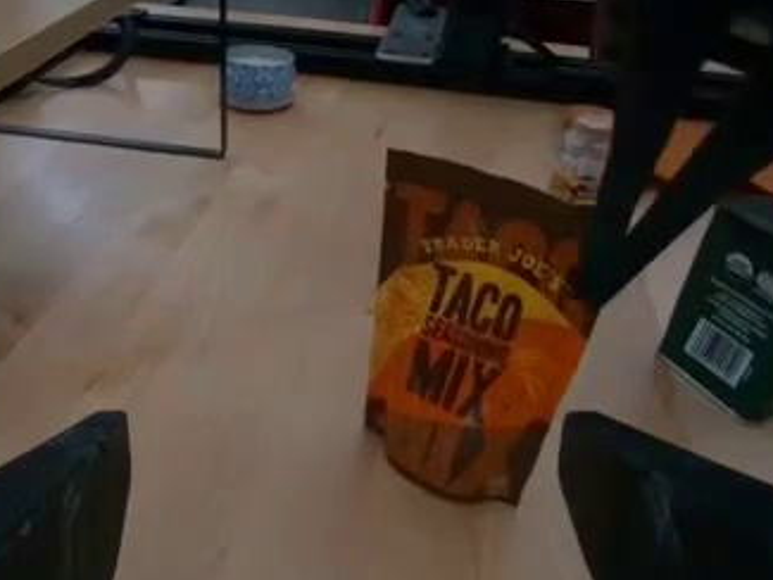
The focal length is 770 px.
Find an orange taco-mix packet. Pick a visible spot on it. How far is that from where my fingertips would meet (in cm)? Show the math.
Where the fingertips would meet: pixel (350, 451), depth ≈ 11.0 cm
Orange taco-mix packet: pixel (481, 319), depth ≈ 24.3 cm
Ahead = object depth - fingertip depth = 24.3 - 11.0 = 13.3 cm
Right of the fingertips ≈ 5.4 cm
Down from the fingertips ≈ -1.8 cm
Straight-line distance = sqrt(ahead^2 + right^2 + down^2) = sqrt(13.3^2 + 5.4^2 + (-1.8)^2) = 14.5 cm
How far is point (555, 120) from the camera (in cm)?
62.4
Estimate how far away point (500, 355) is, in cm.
24.6
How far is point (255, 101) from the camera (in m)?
0.618
